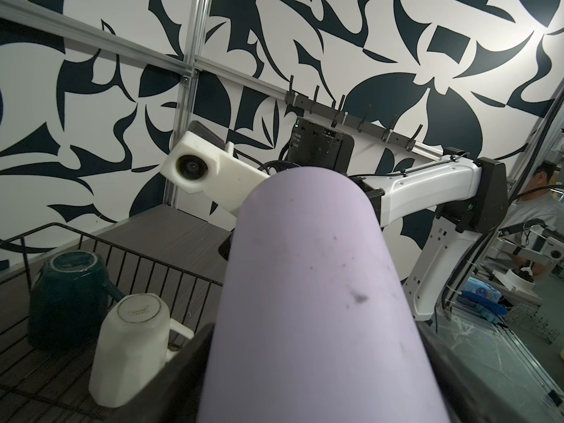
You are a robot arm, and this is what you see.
1. Roughly how far is the spot at pixel (206, 172) from the spot at pixel (35, 122) in the actual scene? A rough figure will do.
51 cm
2. Looking at this photo, would you say the spot at pixel (402, 60) is nearer to the camera than the spot at pixel (48, 116)? (Y/N)
N
3. The spot at pixel (528, 147) is how far from the spot at pixel (134, 71)? A rough figure will do.
107 cm
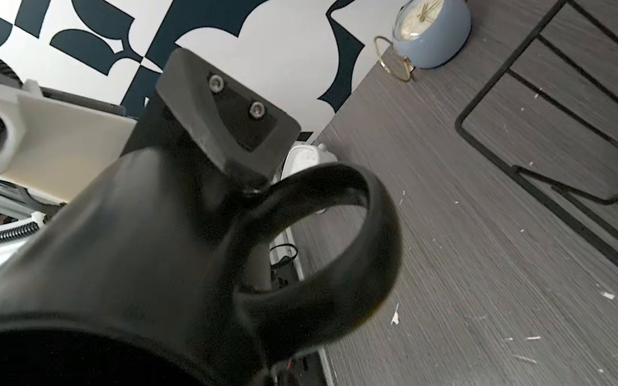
4. Roughly how far is the spot at pixel (170, 21) from the spot at pixel (288, 70) in the actual scene? A rough figure will do.
20 cm
5. Looking at this photo, would you say the spot at pixel (323, 175) is nearer to the camera than the spot at pixel (447, 4)? (Y/N)
Y
6. The spot at pixel (323, 175) is how far from the spot at pixel (576, 171)? A rough figure will do.
31 cm
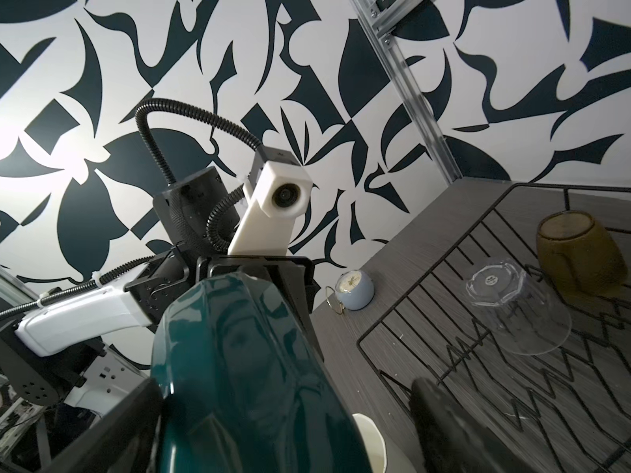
7. Roughly how far is the spot at pixel (323, 85) from the spot at pixel (260, 64) in the actual scene? A rough figure will do.
15 cm
8. Looking at this photo, would you say the spot at pixel (260, 64) is nearer to the camera than the spot at pixel (364, 229)? (Y/N)
Y
9. The spot at pixel (583, 404) is how far from the spot at pixel (328, 282)? A rough figure will do.
56 cm
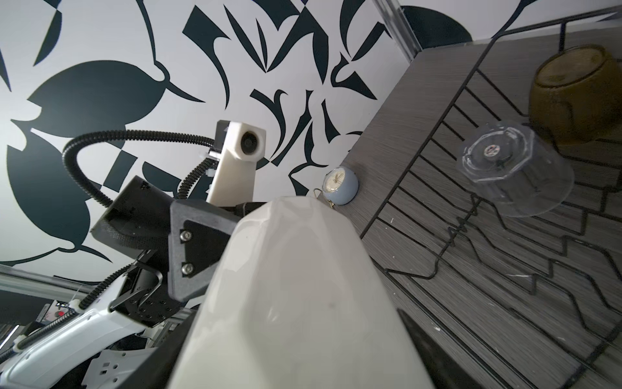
10. Roughly how far is the spot at pixel (253, 12) from the spot at pixel (72, 334) in the actual scene? A rough figure will do.
60 cm
11. Looking at this photo, would you say the spot at pixel (232, 201) is nearer to the camera than the spot at pixel (253, 12)? (Y/N)
Y
12. The spot at pixel (232, 201) is how far from the spot at pixel (538, 258)? A rough figure will do.
35 cm
